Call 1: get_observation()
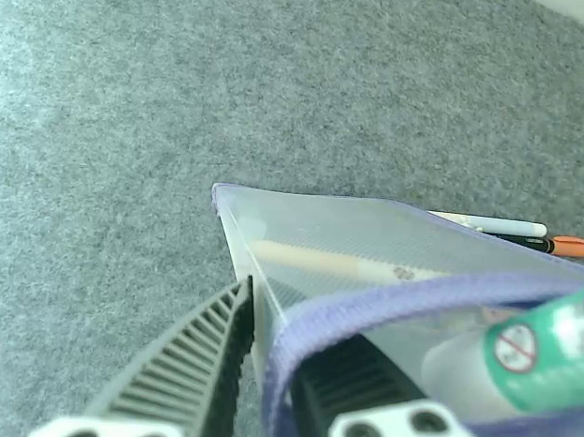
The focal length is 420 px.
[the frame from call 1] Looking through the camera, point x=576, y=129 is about 387 millimetres away.
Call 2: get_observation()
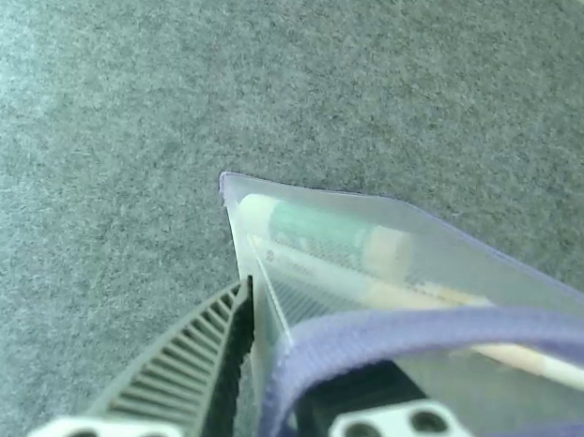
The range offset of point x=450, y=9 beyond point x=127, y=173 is 98 millimetres.
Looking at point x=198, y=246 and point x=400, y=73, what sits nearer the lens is point x=198, y=246.
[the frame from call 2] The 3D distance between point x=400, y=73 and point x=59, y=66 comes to 245 millimetres.
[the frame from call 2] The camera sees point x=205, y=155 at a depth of 283 millimetres.
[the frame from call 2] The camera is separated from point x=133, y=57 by 287 millimetres.
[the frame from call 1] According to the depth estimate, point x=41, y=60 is 283 millimetres from the camera.
